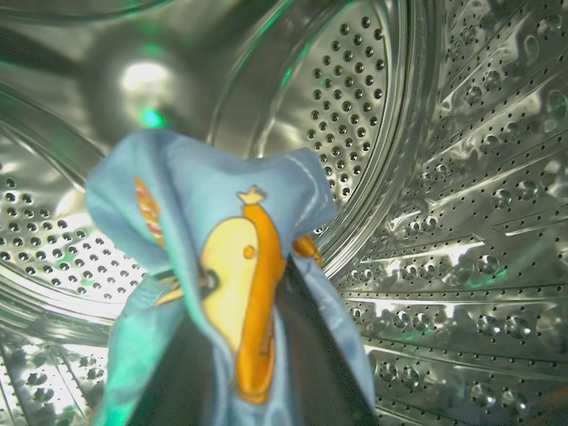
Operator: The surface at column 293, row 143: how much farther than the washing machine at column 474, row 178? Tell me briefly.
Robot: About 7.3 centimeters further away.
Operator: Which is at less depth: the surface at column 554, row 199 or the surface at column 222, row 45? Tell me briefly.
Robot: The surface at column 554, row 199 sits closer.
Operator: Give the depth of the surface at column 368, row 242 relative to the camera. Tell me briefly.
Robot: Approximately 34.5 centimeters.
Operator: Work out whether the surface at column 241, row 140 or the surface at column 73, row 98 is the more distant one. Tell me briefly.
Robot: It's the surface at column 241, row 140.
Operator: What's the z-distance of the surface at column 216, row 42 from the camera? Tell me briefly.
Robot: Roughly 23.7 centimeters from the viewpoint.
